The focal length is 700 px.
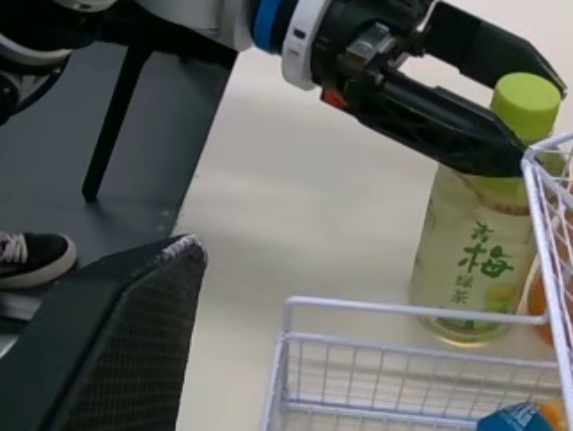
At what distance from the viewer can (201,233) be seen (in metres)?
0.438

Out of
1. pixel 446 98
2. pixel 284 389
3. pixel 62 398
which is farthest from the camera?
pixel 284 389

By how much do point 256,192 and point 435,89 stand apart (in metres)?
0.205

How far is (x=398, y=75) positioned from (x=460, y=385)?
0.589 ft

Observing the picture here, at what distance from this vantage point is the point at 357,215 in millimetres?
453

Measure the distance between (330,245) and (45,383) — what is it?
37.3cm

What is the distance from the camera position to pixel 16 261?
1316 mm

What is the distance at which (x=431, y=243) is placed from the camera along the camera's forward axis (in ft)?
1.171

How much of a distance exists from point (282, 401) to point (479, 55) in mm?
203

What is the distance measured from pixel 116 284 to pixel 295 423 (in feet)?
0.966

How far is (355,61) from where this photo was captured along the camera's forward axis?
0.917 feet

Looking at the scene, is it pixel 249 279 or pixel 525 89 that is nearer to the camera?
pixel 525 89

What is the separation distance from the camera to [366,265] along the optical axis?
424mm

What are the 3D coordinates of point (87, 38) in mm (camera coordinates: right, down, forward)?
(-104, -94, 382)

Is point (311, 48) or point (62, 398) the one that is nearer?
point (62, 398)

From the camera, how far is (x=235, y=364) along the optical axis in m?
0.377

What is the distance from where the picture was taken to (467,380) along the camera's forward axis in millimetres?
369

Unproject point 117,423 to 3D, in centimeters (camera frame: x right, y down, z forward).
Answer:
(-1.7, 2.1, 7.4)

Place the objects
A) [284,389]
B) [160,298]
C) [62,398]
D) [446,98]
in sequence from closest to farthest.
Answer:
[62,398]
[160,298]
[446,98]
[284,389]

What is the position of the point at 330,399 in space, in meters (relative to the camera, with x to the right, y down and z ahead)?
(0.023, 0.095, 0.362)

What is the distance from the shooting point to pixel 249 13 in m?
0.318

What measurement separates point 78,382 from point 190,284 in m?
0.034
